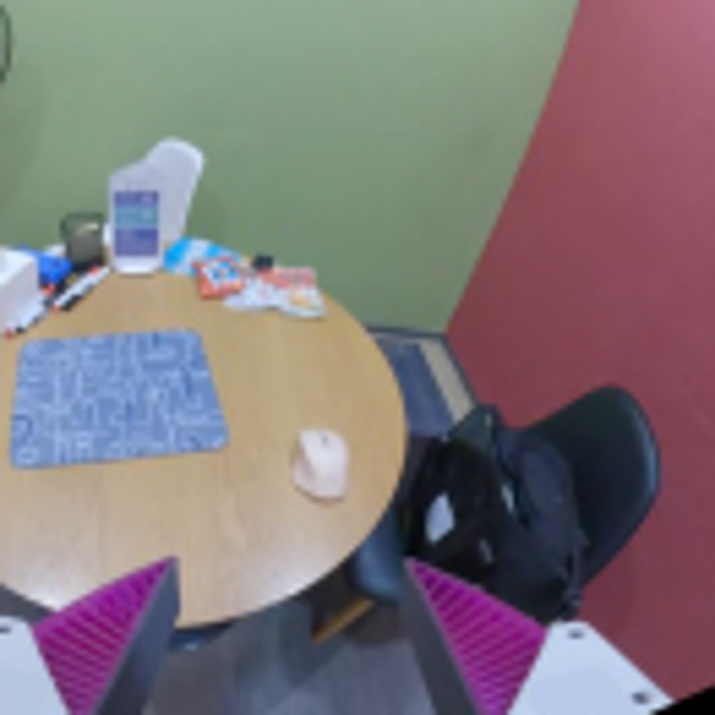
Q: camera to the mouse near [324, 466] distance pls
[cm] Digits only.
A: 59.3
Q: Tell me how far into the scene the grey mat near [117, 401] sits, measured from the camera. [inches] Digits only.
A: 23.9
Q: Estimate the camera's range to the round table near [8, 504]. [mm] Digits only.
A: 433
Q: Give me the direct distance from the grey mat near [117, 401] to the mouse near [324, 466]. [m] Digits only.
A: 0.305
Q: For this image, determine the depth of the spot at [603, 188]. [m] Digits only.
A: 1.378
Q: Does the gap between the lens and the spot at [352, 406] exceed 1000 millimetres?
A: No.
